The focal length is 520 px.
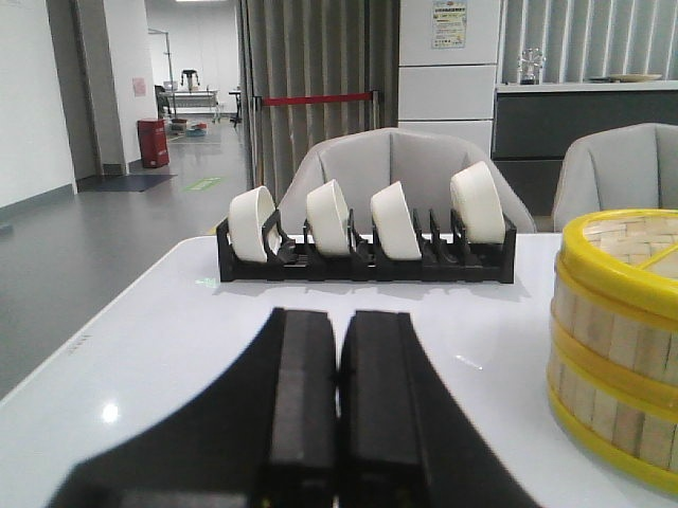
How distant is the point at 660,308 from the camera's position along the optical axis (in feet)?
1.057

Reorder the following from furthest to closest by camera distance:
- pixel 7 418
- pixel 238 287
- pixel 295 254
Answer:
pixel 295 254, pixel 238 287, pixel 7 418

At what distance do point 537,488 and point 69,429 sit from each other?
14.19 inches

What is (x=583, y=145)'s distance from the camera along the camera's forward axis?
1074mm

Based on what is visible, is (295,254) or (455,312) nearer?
(455,312)

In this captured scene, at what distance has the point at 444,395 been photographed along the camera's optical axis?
8.8 cm

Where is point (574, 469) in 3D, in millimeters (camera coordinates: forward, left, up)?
(368, -165, -168)

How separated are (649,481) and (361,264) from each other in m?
0.421

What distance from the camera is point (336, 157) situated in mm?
1063

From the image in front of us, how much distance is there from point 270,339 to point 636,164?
1.159 meters

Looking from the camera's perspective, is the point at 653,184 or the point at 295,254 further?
the point at 653,184

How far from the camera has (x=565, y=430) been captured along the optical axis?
1.331ft

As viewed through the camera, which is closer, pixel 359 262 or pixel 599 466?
pixel 599 466

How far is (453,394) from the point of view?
460 millimetres

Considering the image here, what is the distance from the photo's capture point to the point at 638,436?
34.9 cm

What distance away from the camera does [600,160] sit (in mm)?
1061

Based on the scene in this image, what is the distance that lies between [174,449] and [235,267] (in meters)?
0.667

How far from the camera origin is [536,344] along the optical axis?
0.539m

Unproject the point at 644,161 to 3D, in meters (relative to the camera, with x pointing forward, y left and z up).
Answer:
(1.073, -0.625, 0.142)

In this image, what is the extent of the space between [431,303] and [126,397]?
35.6 centimetres

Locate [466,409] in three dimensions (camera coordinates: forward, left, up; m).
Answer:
(0.439, -0.107, -0.150)

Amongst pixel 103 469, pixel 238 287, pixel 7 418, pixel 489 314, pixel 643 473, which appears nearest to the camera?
pixel 103 469

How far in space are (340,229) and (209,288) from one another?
19.5 cm
